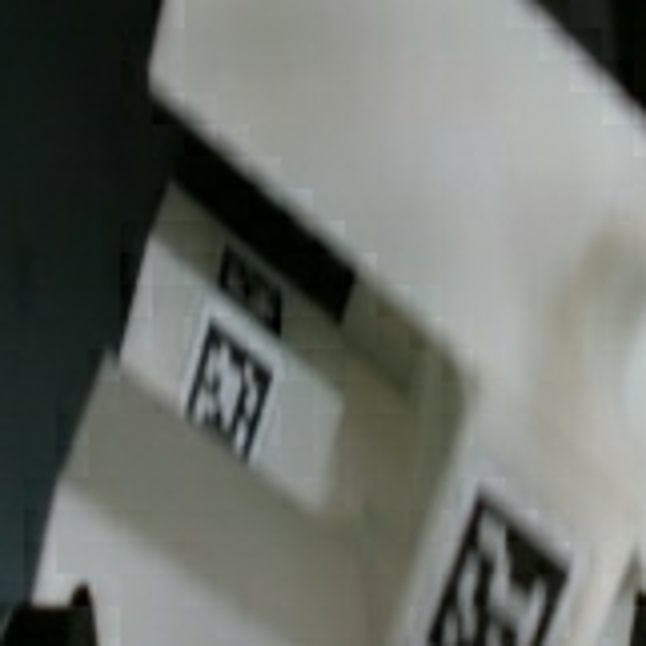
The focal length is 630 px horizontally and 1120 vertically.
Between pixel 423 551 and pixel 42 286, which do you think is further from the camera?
pixel 42 286

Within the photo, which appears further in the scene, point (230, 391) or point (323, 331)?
point (323, 331)

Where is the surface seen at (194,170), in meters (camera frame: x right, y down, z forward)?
(-0.040, -0.027, 0.197)

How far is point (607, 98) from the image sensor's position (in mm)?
95

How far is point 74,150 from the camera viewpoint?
0.638 ft

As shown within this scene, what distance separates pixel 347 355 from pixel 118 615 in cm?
10.2

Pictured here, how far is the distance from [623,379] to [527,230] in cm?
1.9

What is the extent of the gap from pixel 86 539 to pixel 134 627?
0.012 m

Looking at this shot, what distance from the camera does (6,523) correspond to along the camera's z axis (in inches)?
8.65

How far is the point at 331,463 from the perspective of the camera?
0.600 feet

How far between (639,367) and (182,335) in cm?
11.8

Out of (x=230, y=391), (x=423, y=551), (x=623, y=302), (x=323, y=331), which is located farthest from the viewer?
(x=323, y=331)

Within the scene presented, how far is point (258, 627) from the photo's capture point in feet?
0.368

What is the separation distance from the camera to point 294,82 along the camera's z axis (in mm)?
92

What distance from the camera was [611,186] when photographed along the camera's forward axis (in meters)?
0.097

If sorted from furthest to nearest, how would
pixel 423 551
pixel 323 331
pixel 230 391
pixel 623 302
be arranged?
pixel 323 331 → pixel 230 391 → pixel 423 551 → pixel 623 302

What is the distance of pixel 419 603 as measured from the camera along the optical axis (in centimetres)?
11.4

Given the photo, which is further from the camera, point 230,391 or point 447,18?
point 230,391

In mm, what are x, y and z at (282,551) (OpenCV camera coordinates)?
(-8, 25, 125)

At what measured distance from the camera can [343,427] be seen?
0.601 ft

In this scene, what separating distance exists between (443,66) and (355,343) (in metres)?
0.115

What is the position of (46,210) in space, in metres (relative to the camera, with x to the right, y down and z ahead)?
(-0.086, -0.020, 0.198)
